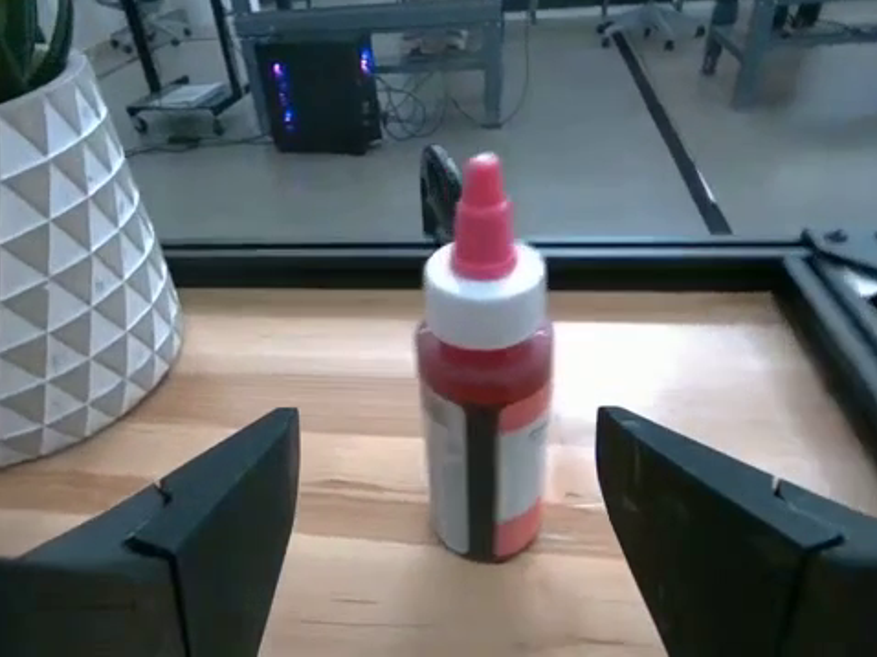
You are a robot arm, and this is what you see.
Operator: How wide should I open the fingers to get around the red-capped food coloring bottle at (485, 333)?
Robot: 3.2 cm.
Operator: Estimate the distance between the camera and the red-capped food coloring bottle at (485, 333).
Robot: 13.2 cm.
